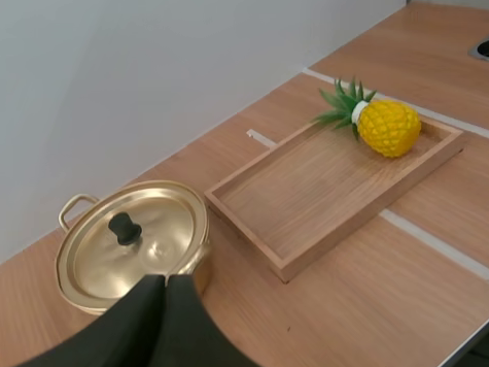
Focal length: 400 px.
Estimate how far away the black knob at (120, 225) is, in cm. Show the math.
Physical size ~ 3.4 cm
Opposite edges: (112, 217), (136, 241)
Apparent size = sqrt((136 - 112)**2 + (241 - 217)**2) = 34 px
Depth = focal length * physical size / apparent size = 400 * 3.4 / 34 = 40.0 cm
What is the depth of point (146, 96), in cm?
56.6
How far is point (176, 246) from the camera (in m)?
0.388
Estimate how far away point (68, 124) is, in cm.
52.7
